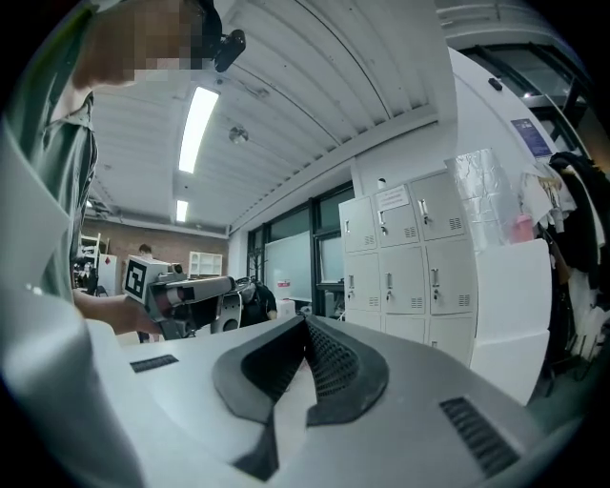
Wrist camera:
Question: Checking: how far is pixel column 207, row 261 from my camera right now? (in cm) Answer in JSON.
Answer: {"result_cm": 390.9}

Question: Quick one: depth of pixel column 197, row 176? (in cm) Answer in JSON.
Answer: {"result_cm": 206.4}

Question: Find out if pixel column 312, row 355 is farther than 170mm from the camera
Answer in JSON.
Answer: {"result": false}

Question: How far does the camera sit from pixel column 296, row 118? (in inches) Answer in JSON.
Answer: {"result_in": 52.6}

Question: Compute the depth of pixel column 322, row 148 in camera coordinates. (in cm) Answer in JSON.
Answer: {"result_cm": 180.3}

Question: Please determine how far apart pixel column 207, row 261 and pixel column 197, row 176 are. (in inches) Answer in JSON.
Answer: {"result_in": 108.7}

